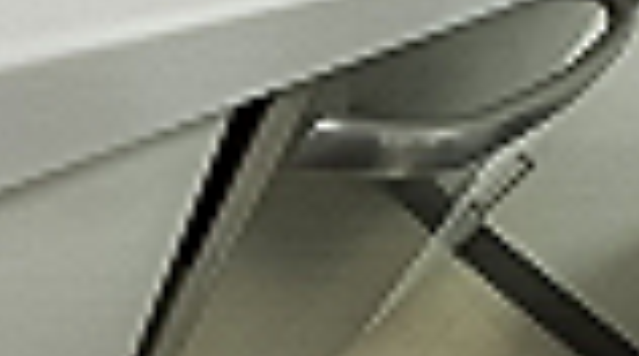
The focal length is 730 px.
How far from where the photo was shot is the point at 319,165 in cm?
36.0

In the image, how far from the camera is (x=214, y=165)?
36.7 centimetres

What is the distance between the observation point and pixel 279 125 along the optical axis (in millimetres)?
333

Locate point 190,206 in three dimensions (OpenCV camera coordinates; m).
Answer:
(-0.057, 0.013, 0.350)

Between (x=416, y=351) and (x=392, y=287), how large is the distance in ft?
1.09

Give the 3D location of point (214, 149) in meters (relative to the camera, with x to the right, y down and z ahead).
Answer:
(-0.043, -0.012, 0.332)

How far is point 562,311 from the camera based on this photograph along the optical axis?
152.8 cm

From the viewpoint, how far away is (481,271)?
161.1 centimetres

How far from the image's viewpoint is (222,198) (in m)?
0.37

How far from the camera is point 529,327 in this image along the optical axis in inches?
61.22

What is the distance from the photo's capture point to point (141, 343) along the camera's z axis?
0.45 m

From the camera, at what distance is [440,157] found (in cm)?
38.7

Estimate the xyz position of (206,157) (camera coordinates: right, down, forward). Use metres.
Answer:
(-0.046, -0.008, 0.330)
